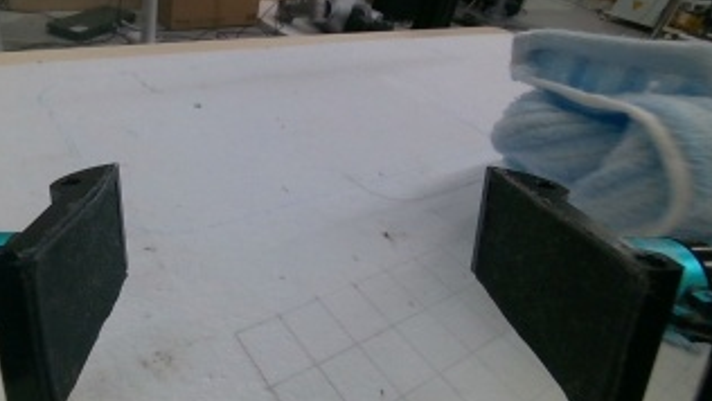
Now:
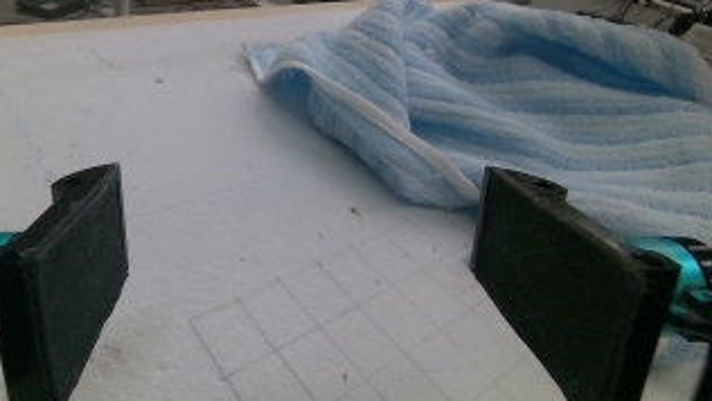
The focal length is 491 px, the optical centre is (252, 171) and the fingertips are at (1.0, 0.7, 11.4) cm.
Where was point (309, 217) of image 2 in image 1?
[345, 240]
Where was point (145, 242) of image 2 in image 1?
[191, 258]
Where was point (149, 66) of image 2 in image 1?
[189, 91]
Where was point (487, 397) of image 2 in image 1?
out of view
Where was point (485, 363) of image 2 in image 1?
[517, 387]
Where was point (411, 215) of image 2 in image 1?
[442, 241]
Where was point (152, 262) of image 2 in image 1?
[198, 277]
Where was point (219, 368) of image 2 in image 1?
[264, 379]
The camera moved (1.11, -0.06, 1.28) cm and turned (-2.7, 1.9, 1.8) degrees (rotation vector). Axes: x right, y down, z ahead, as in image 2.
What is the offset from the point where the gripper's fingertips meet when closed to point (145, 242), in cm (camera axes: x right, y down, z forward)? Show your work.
In image 1: (191, 258)
Lens distortion: small
Corrected for the turn = (191, 258) rotated by (2.7, -1.9, -1.8) degrees = (177, 237)
Shift in x = 177 - 145 = 32 px
Pixels from centre = 177 - 252 = -75 px
Depth = (focal length · move right - pixels from centre · move ahead) / shift = (491 · 1.11 - (-75) · 1.28) / 32 = (545.01 - (-96)) / 32 = 641.01 / 32 = 20.0 cm
Right of the camera = (x - centre x) · depth / focal length = (145 - 252) · 20.0 / 491 = -4.4 cm
Down from the camera = (y - centre y) · depth / focal length = (242 - 171) · 20.0 / 491 = 2.9 cm
Offset = (right, down, depth) - fingertips = (-4.4, 2.9, 20.0) - (1.0, 0.7, 11.4) = (-5.4, 2.2, 8.6) cm
Would closing now pinch that exact spot? no
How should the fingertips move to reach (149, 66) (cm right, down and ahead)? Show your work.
In image 1: (189, 91)
Lens distortion: small
Corrected for the turn = (189, 91) rotated by (2.7, -1.9, -1.8) degrees = (169, 69)
Shift in x = 169 - 149 = 20 px
Pixels from centre = 169 - 252 = -83 px
Depth = (focal length · move right - pixels from centre · move ahead) / shift = (491 · 1.11 - (-83) · 1.28) / 20 = (545.01 - (-106.24)) / 20 = 651.25 / 20 = 32.6 cm
Right of the camera = (x - centre x) · depth / focal length = (149 - 252) · 32.6 / 491 = -6.8 cm
Down from the camera = (y - centre y) · depth / focal length = (66 - 171) · 32.6 / 491 = -7.0 cm
Offset = (right, down, depth) - fingertips = (-6.8, -7.0, 32.6) - (1.0, 0.7, 11.4) = (-7.8, -7.7, 21.2) cm
Would closing now pinch that exact spot? no
